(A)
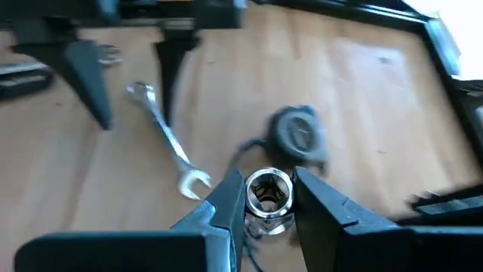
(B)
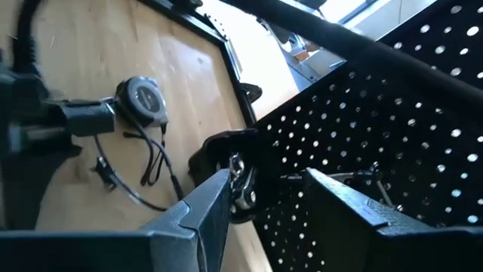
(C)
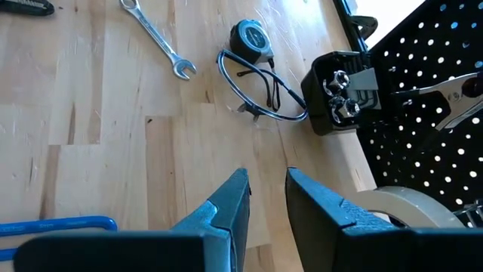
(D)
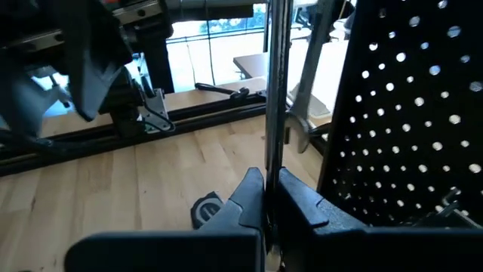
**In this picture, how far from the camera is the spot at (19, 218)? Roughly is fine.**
395 mm

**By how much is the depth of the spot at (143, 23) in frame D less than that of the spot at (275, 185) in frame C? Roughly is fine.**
112 mm

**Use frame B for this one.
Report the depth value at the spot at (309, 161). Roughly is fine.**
314 mm

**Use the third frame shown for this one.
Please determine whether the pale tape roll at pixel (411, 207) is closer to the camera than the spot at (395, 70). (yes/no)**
Yes

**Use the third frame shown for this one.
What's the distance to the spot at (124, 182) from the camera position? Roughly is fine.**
245 mm

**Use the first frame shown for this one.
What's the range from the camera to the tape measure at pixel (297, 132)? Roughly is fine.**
242 mm

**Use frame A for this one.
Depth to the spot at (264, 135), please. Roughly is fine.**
270 mm

